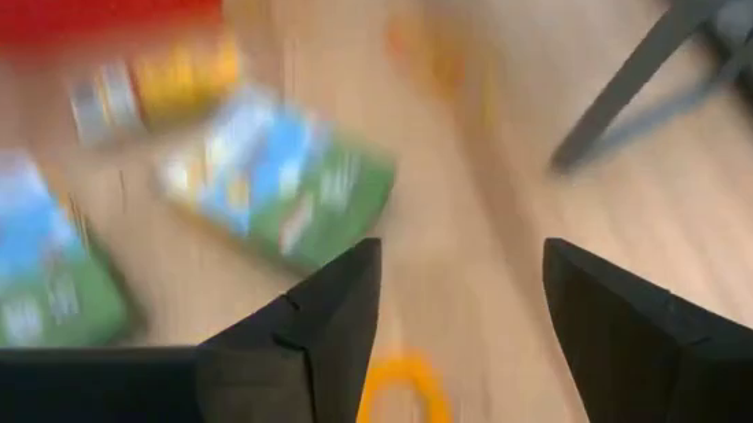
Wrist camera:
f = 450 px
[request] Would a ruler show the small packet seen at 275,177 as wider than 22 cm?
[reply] Nope.
